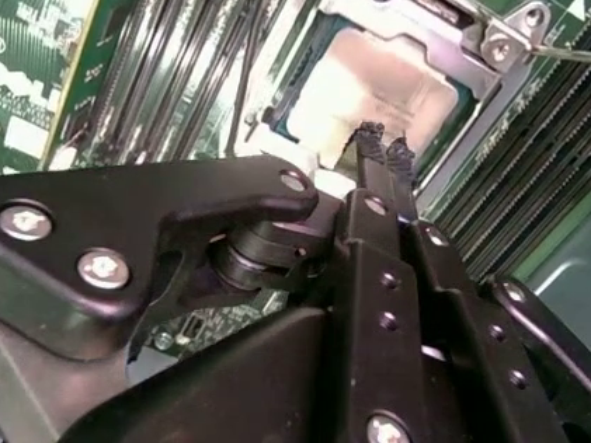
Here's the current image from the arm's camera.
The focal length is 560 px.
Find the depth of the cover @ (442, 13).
15.6 cm

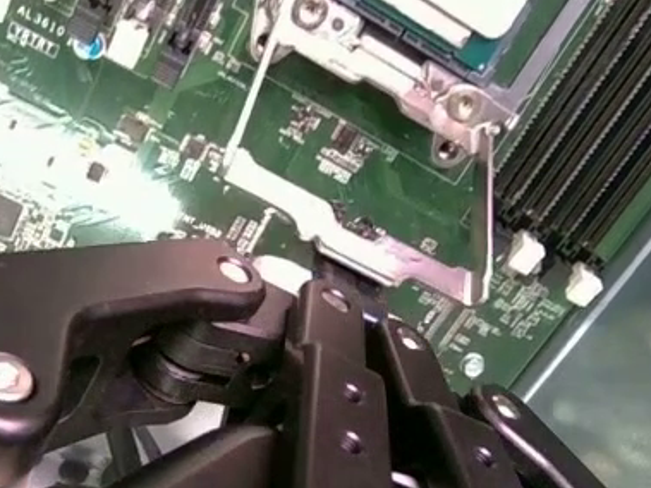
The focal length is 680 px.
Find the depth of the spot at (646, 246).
20.2 cm

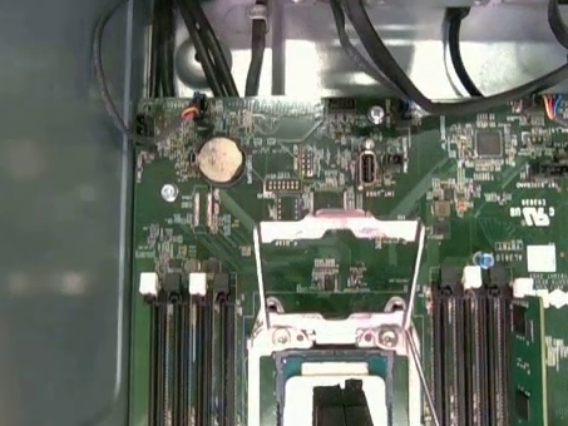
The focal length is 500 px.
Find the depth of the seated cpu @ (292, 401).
21.2 cm

